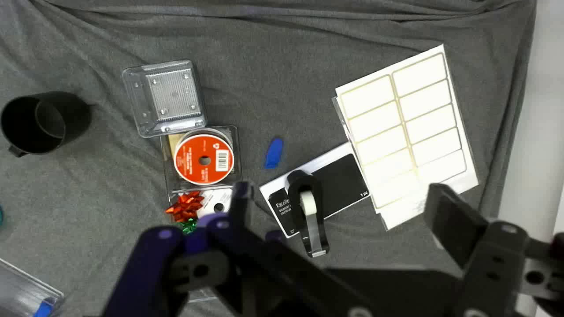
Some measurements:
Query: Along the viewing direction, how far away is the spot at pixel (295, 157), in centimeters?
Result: 62.6 cm.
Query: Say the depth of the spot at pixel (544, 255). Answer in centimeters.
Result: 11.1 cm.
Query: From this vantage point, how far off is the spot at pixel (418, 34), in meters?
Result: 0.596 m.
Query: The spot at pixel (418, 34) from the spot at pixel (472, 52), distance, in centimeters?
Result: 12.1 cm.
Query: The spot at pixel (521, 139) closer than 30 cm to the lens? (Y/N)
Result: N.
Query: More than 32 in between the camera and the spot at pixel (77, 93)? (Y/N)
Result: N.
